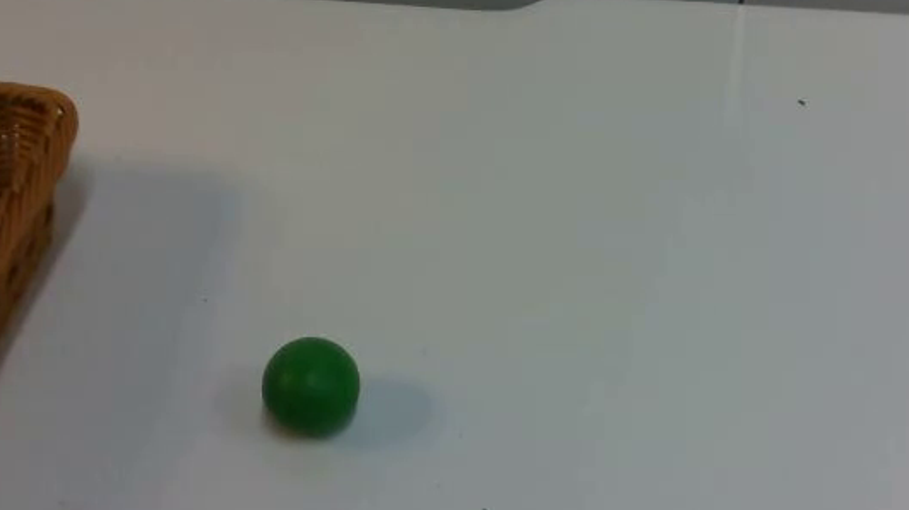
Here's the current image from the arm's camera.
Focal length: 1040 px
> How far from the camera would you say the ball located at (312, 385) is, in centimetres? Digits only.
45.3
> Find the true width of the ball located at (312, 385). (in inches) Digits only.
1.7
